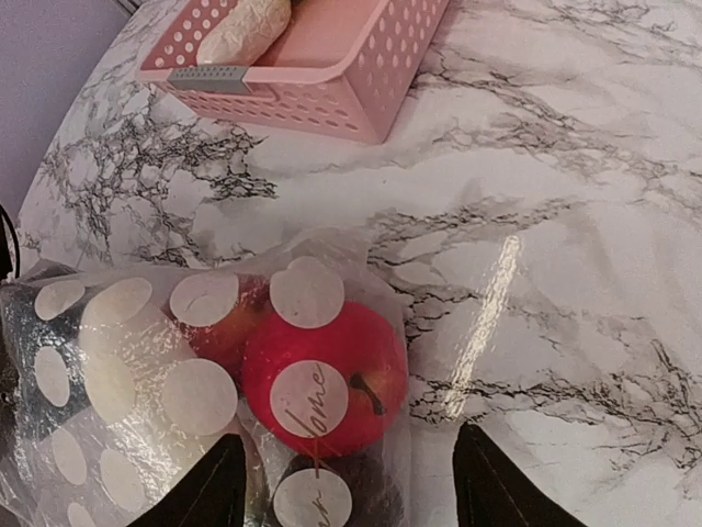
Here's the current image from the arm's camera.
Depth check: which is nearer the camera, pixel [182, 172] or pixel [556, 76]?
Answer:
pixel [556, 76]
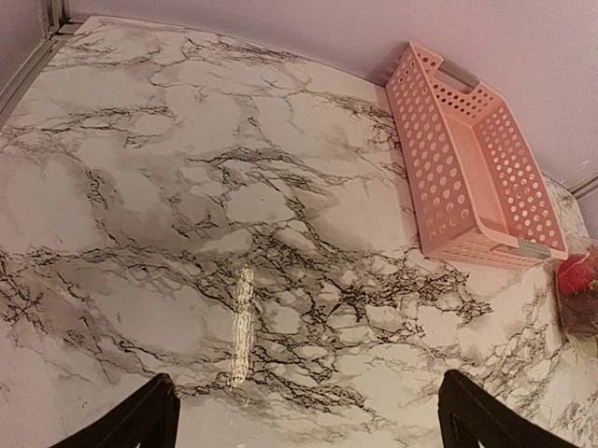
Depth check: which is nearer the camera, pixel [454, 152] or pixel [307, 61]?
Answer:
pixel [454, 152]
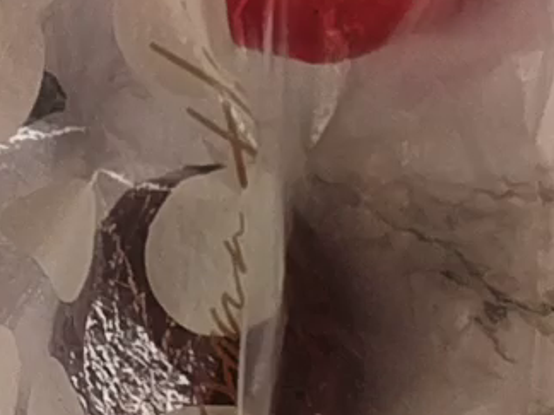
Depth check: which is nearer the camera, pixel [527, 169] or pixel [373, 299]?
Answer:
pixel [527, 169]
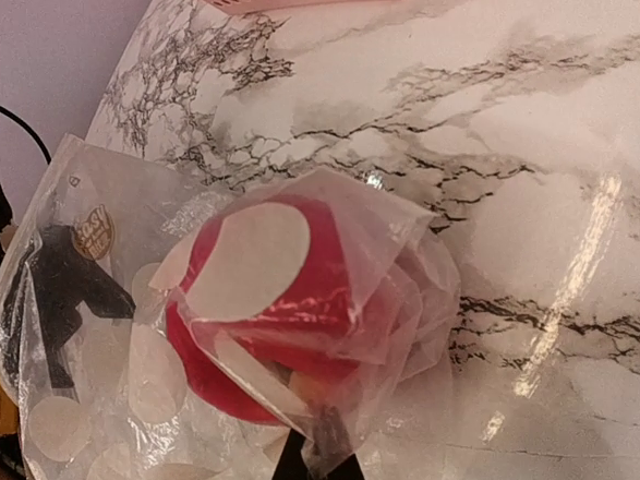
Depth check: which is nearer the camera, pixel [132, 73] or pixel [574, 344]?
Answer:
pixel [574, 344]
